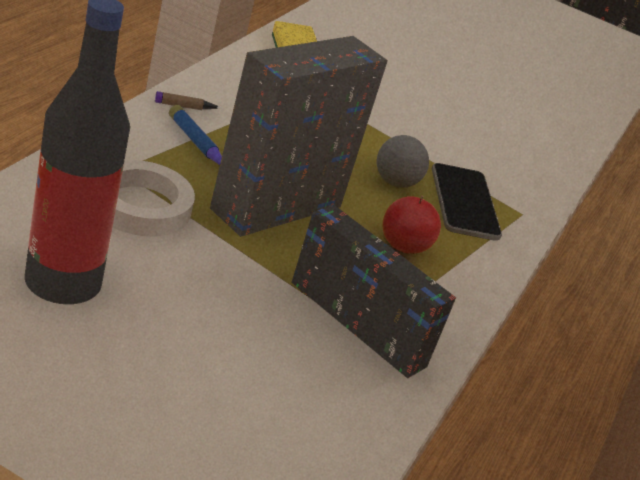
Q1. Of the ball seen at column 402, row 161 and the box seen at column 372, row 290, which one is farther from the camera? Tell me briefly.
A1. The farther one is the ball.

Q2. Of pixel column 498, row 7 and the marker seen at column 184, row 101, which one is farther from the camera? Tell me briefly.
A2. The farther one is pixel column 498, row 7.

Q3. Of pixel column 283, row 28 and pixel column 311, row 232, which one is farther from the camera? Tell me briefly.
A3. The farther one is pixel column 283, row 28.

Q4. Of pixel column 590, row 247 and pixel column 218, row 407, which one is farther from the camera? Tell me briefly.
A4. The farther one is pixel column 590, row 247.

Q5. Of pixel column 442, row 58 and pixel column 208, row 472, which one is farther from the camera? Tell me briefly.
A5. The farther one is pixel column 442, row 58.

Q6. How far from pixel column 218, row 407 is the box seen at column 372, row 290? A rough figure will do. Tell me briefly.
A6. About 0.2 meters, straight-line.

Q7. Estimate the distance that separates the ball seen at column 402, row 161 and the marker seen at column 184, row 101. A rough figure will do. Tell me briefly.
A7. Straight line: 0.3 meters.

